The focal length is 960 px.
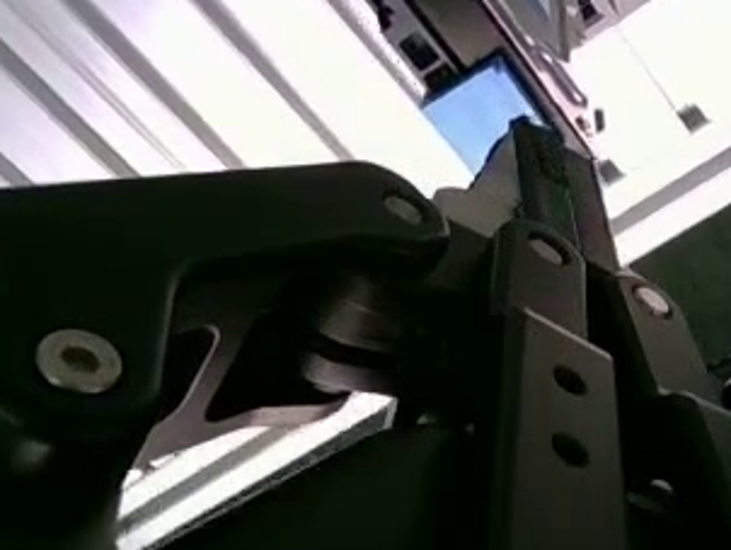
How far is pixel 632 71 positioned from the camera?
354 millimetres

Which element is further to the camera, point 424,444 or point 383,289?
point 383,289

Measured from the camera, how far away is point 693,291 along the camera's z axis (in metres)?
1.353

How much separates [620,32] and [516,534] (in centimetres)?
30.8

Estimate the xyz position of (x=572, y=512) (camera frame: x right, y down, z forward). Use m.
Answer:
(0.017, 0.019, 0.076)

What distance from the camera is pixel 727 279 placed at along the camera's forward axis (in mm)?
1336

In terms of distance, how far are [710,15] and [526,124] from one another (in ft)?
0.701

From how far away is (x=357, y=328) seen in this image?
11.1cm

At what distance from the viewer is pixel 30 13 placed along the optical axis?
0.376 meters

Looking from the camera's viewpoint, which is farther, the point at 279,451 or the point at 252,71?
the point at 279,451

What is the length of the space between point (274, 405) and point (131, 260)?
2.8 centimetres

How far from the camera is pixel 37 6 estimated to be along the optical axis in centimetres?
37.4

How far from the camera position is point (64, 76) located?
0.388 m

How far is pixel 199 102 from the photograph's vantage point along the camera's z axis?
387 mm

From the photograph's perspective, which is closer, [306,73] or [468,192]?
[468,192]

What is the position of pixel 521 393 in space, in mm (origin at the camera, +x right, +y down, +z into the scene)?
(14, 11, 86)

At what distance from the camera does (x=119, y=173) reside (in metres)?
0.423

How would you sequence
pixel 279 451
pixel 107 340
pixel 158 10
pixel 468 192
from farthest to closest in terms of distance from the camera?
pixel 279 451, pixel 158 10, pixel 468 192, pixel 107 340

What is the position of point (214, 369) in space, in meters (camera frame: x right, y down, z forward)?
(-0.015, 0.010, 0.102)

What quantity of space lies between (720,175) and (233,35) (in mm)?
198

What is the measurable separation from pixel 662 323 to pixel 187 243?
0.060m

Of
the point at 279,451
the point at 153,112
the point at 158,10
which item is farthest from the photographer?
the point at 279,451
